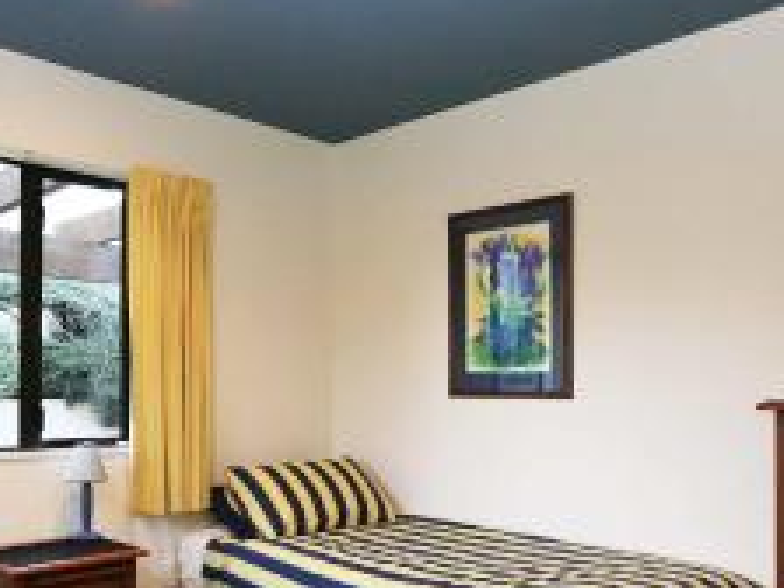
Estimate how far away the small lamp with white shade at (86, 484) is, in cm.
317.2
